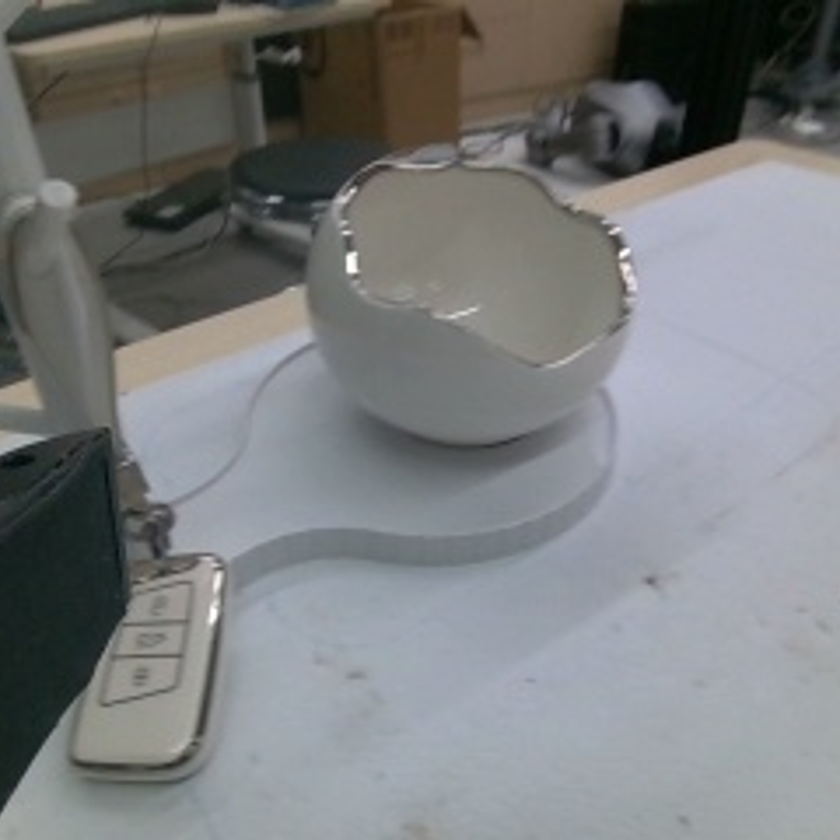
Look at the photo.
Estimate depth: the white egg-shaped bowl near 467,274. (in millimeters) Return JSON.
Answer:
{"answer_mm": 361}
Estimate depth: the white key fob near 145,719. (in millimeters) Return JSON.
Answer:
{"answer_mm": 232}
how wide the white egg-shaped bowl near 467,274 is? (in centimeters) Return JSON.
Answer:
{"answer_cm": 13.0}
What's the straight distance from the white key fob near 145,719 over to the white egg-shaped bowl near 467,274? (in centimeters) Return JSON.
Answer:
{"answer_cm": 23.3}
